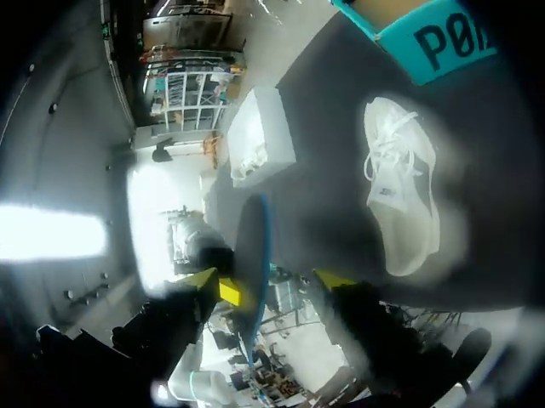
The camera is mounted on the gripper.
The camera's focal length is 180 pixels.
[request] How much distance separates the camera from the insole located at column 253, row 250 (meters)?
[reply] Approx. 0.171 m
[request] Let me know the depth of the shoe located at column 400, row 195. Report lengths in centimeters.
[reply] Approx. 16.9 cm
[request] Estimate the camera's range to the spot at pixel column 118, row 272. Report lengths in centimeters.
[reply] Approx. 307.4 cm
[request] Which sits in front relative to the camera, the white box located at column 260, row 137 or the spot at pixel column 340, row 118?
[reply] The spot at pixel column 340, row 118
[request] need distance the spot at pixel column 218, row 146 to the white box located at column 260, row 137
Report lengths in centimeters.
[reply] Approx. 464.4 cm
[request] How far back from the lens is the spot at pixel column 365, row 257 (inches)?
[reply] Approx. 13.8 in
